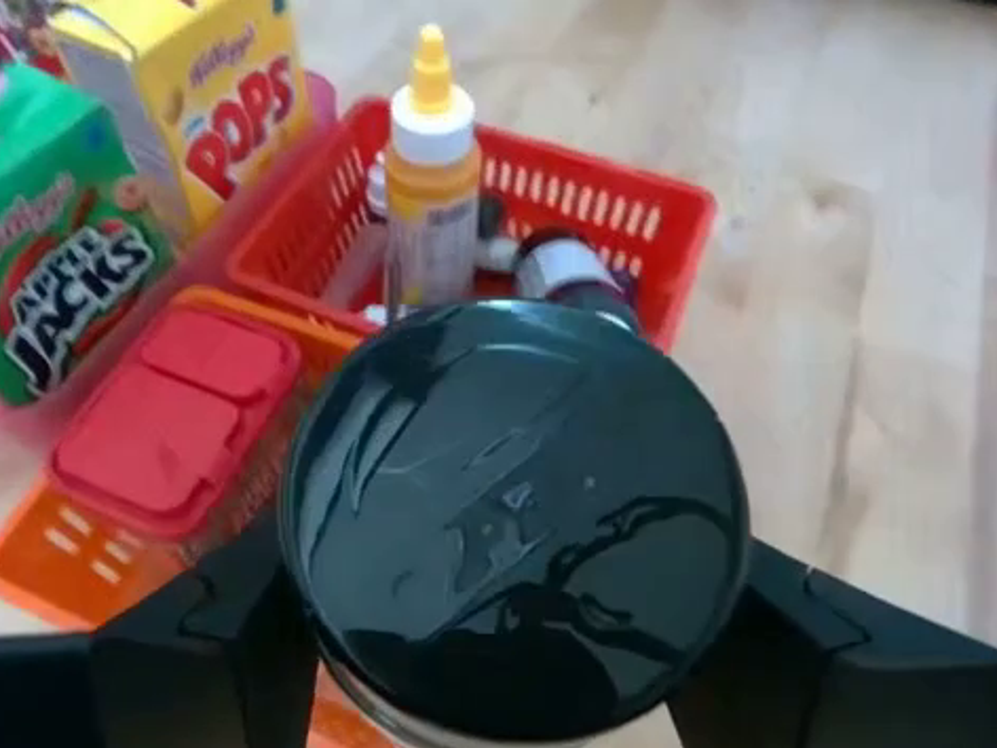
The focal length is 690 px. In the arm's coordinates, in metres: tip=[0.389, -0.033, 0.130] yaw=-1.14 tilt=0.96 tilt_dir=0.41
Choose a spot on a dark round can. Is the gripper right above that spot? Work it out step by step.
Dark round can: at (516, 508)
Where the gripper would land: (478, 506)
Gap right in the picture ≈ 0.000 m
Gap up in the picture ≈ -0.017 m
Picture right, in the arm's axes = (cos(yaw), sin(yaw)) = (cos(-1.14), sin(-1.14)) = (0.418, -0.909)
Picture up, in the arm's axes = (-sin(yaw), cos(yaw)) = (0.909, 0.418)
Move = gap right * picture right + gap up * picture up = 0.000 * (0.418, -0.909) + (-0.017) * (0.909, 0.418) = (-0.015, -0.007) m
Target = tip + move = (0.389, -0.033) + (-0.015, -0.007) = (0.374, -0.040) m
Length of the move = sqrt((-0.015)^2 + (-0.007)^2) = 0.017 m
Lined up (within 0.02 m)? 0.017 < 0.02, so yes
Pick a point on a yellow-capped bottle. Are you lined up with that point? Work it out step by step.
Yellow-capped bottle: at (427, 172)
Where the gripper would land: (478, 506)
Gap right in the picture ≈ -0.006 m
Gap up in the picture ≈ 0.141 m
Picture right, in the arm's axes = (cos(yaw), sin(yaw)) = (cos(-1.14), sin(-1.14)) = (0.418, -0.909)
Picture up, in the arm's axes = (-sin(yaw), cos(yaw)) = (0.909, 0.418)
Move = gap right * picture right + gap up * picture up = -0.006 * (0.418, -0.909) + 0.141 * (0.909, 0.418) = (0.126, 0.064) m
Target = tip + move = (0.389, -0.033) + (0.126, 0.064) = (0.515, 0.031) m
Length of the move = sqrt(0.126^2 + 0.064^2) = 0.141 m
Lined up (within 0.02 m)? 0.141 >= 0.02, so no
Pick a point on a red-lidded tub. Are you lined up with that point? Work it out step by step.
Red-lidded tub: at (180, 413)
Where the gripper would land: (478, 506)
Gap right in the picture ≈ -0.069 m
Gap up in the picture ≈ 0.047 m
Picture right, in the arm's axes = (cos(yaw), sin(yaw)) = (cos(-1.14), sin(-1.14)) = (0.418, -0.909)
Picture up, in the arm's axes = (-sin(yaw), cos(yaw)) = (0.909, 0.418)
Move = gap right * picture right + gap up * picture up = -0.069 * (0.418, -0.909) + 0.047 * (0.909, 0.418) = (0.014, 0.082) m
Target = tip + move = (0.389, -0.033) + (0.014, 0.082) = (0.403, 0.049) m
Length of the move = sqrt(0.014^2 + 0.082^2) = 0.083 m
Lined up (within 0.02 m)? 0.083 >= 0.02, so no
